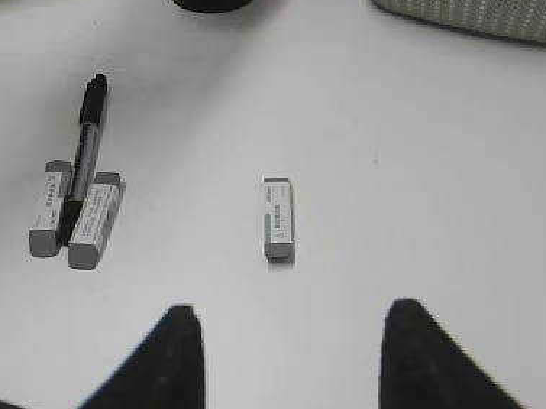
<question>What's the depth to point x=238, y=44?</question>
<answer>494 mm.</answer>
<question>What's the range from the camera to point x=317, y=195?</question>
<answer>409 mm.</answer>
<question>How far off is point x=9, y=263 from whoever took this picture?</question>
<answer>388 mm.</answer>
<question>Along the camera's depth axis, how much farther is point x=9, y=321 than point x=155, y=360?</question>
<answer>269 mm.</answer>
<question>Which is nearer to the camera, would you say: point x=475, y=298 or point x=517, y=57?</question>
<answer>Point x=475, y=298.</answer>
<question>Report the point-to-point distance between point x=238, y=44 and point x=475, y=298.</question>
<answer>243 mm.</answer>
